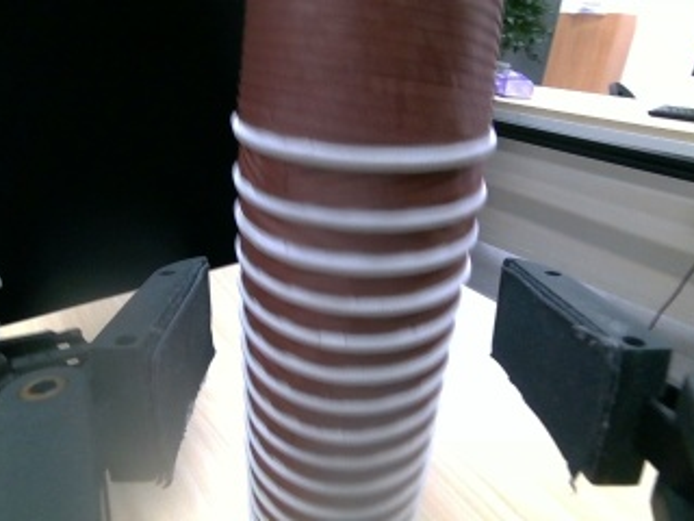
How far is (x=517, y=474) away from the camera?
37.3cm

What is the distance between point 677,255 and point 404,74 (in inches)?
57.46

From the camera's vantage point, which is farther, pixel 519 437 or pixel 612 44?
pixel 612 44

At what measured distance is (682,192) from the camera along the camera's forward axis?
4.116 ft

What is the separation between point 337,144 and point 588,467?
0.093 m

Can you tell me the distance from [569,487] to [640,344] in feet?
1.151

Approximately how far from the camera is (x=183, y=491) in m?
0.332

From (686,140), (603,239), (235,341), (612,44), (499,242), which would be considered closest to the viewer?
(235,341)

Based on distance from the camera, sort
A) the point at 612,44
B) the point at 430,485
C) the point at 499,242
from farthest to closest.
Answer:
the point at 612,44
the point at 499,242
the point at 430,485

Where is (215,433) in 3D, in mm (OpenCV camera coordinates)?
(-109, 143, 381)

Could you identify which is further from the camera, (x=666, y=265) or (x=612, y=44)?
(x=612, y=44)

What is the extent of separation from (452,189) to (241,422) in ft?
1.057

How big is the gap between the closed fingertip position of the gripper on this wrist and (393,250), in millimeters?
33

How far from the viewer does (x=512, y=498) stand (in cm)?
35.3

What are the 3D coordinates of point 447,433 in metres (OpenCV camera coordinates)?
(0.084, 0.146, 0.405)

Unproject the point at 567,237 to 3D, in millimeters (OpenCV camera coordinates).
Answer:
(681, -71, 1517)

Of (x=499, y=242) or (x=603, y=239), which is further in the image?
(x=499, y=242)

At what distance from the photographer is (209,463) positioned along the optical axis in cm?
35.5

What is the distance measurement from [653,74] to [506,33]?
1083 millimetres

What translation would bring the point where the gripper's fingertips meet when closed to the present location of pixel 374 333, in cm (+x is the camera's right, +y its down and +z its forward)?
(0.8, 1.4, 3.7)

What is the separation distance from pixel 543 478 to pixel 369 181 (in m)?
0.337

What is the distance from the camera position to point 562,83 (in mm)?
3784

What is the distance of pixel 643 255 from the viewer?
1.372m

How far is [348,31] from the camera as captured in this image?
0.402ft

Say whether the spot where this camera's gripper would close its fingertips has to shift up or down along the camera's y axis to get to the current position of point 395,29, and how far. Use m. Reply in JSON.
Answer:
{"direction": "up", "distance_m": 0.068}

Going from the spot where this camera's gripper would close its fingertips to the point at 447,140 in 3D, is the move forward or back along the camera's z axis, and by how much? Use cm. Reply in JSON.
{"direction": "forward", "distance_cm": 2.2}

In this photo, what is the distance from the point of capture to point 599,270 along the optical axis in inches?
57.99
